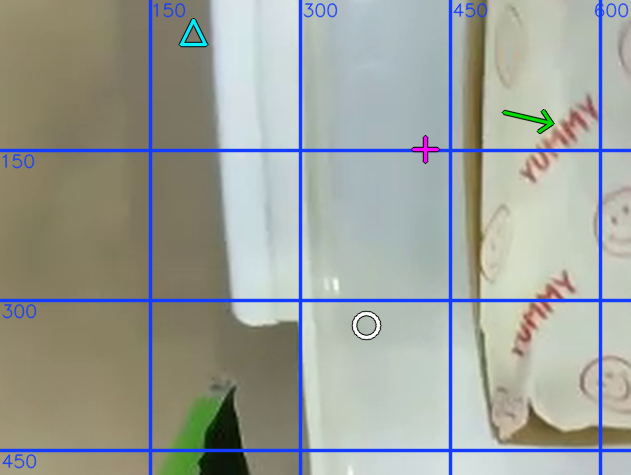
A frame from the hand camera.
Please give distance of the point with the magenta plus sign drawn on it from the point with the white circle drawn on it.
Approximately 5.0 cm.
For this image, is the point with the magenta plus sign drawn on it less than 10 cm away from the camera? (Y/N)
N
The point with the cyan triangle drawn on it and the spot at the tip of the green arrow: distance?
It comes to 9.0 cm.
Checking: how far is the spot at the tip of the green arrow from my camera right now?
About 20.1 cm from the camera.
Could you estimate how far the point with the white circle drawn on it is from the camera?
The camera is 22.9 cm from the point with the white circle drawn on it.
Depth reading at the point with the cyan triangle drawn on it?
Approximately 21.4 cm.
